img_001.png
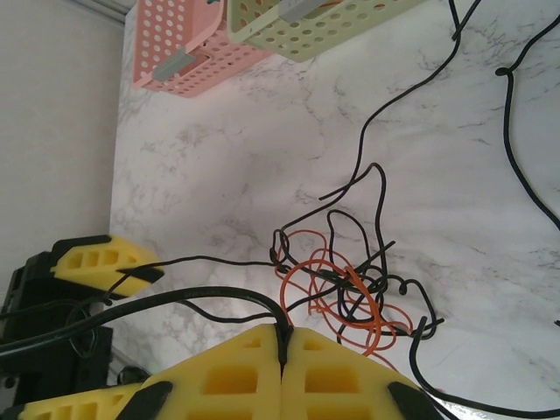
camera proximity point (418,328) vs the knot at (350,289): point (418,328)
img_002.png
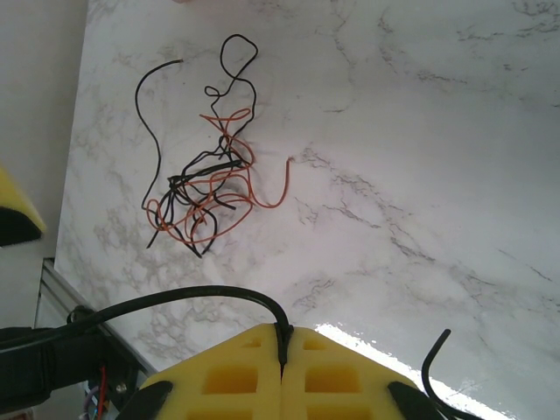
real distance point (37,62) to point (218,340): 62.0 cm
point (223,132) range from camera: 33.1 cm
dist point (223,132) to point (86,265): 36.5 cm
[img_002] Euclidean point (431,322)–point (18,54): 75.5 cm
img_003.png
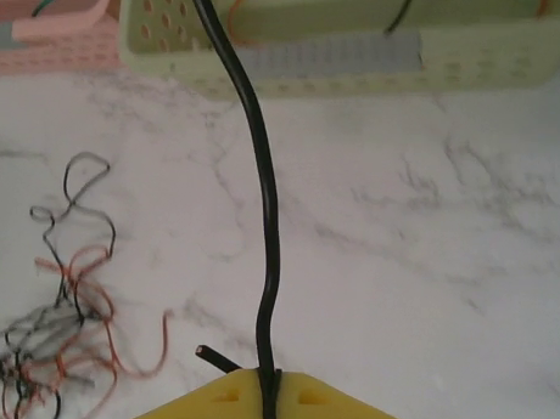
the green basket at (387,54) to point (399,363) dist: 15.7 cm
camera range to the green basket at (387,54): 19.1 cm
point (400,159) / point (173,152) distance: 14.6 cm
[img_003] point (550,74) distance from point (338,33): 11.6 cm
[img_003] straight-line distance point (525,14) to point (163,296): 26.1 cm
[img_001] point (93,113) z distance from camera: 77.4 cm
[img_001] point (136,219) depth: 62.3 cm
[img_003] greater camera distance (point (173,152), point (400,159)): point (173,152)
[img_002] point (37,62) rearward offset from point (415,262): 41.0 cm
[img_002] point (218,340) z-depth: 32.4 cm
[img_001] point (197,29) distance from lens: 50.2 cm
